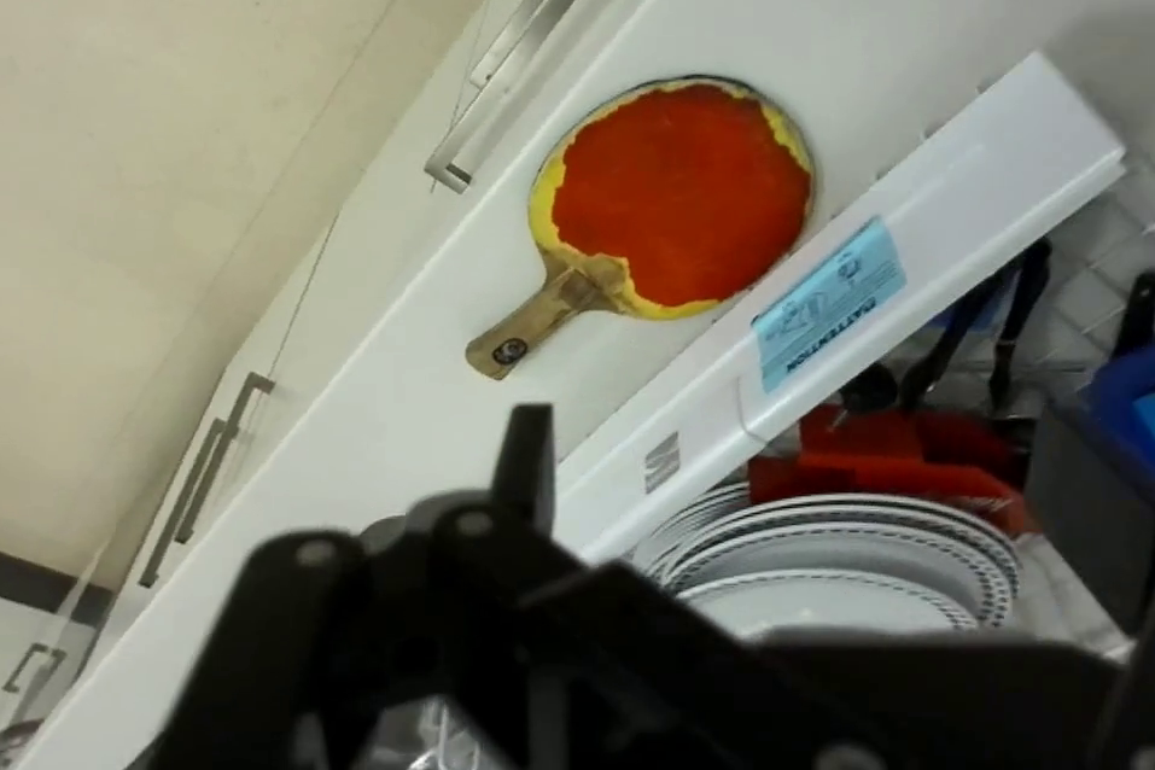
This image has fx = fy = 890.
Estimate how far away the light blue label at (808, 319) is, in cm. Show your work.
Physical size: about 10.5 cm
Opposite edges: (758, 363), (896, 245)
Apparent size = sqrt((896 - 758)^2 + (363 - 245)^2) = 182 px
Distance from the camera = focal length * physical size / apparent size = 890 * 10.5 / 182 = 51.3 cm
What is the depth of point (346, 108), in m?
1.46
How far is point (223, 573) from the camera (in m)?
0.77
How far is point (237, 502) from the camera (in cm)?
70.5
